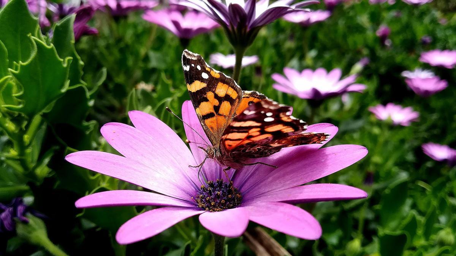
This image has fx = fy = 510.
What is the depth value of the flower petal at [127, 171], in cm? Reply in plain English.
About 10.9 centimetres.
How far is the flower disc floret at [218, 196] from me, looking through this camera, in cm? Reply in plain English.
12.8 centimetres.
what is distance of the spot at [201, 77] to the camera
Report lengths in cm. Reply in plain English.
The depth is 12.4 centimetres.
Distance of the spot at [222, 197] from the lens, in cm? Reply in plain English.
Roughly 12.8 centimetres from the viewpoint.
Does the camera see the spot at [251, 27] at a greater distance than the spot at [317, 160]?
yes
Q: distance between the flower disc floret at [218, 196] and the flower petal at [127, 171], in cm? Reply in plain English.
It's about 2.8 centimetres.
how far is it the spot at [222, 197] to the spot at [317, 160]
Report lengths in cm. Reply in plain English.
approx 2.8 centimetres
